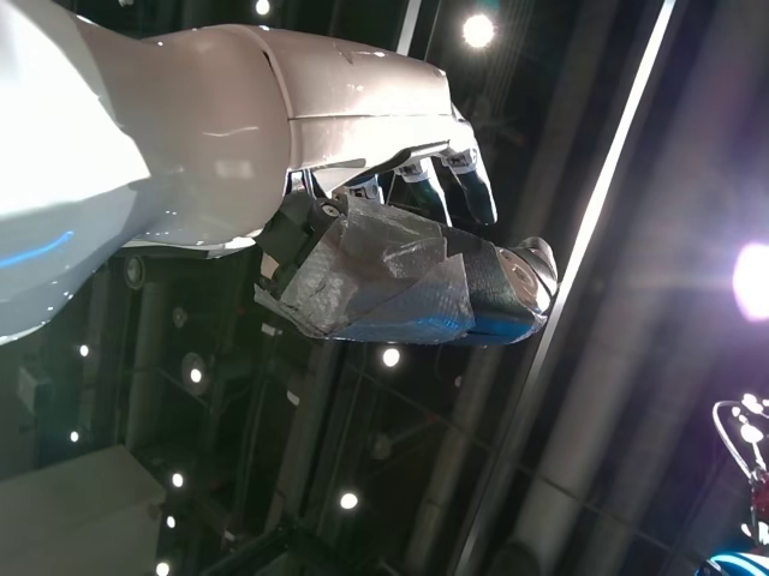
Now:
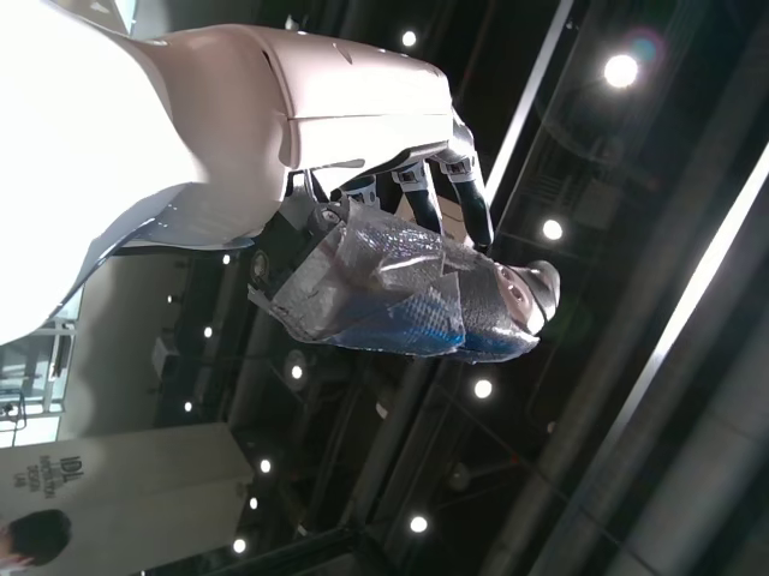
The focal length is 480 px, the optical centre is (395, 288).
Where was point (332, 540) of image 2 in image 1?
[266, 544]
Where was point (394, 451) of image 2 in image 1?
[317, 438]
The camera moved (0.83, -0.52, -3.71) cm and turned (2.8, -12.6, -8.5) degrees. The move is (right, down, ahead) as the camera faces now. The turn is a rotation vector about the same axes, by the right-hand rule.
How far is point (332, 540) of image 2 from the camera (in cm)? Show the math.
In image 1: (266, 544)
Lens distortion: small
With the camera's turn undone = (266, 544) rotated by (-2.8, 12.6, 8.5) degrees = (335, 549)
Shift in y = 549 - 540 = 9 px, too small to triangulate
Depth ≈ 84.7 cm
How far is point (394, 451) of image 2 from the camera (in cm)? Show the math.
In image 1: (317, 438)
Lens distortion: small
With the camera's turn undone = (317, 438) rotated by (-2.8, 12.6, 8.5) degrees = (399, 456)
Shift in x = 399 - 394 = 5 px, too small to triangulate
Depth ≈ 83.0 cm
